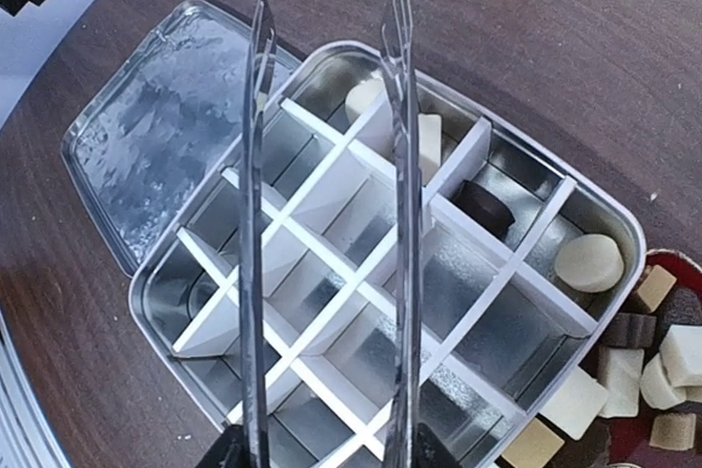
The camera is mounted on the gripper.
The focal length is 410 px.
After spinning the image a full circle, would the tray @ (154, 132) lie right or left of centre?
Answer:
left
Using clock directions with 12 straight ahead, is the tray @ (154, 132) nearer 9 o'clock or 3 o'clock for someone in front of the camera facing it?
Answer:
3 o'clock
